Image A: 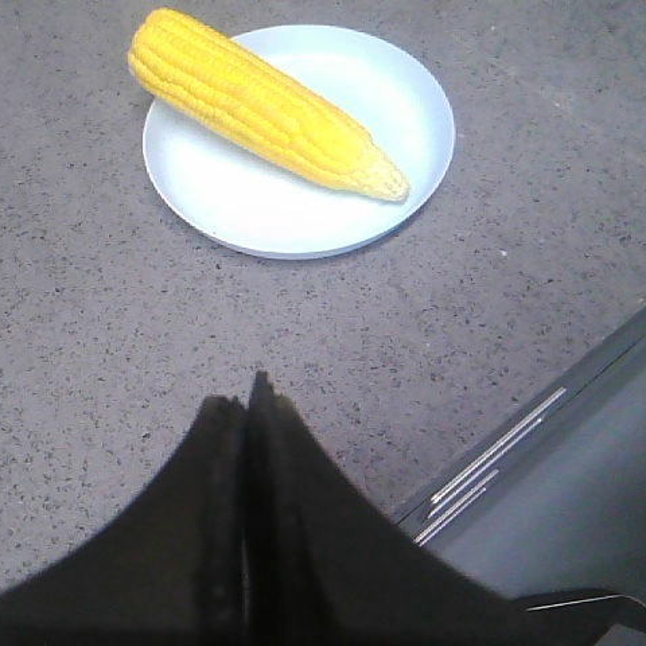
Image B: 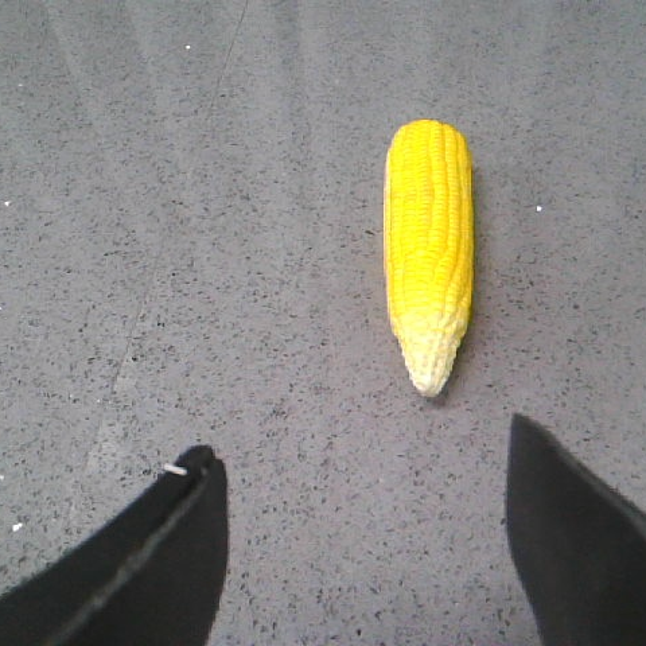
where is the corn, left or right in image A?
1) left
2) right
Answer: 1
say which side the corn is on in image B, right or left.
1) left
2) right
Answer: 2
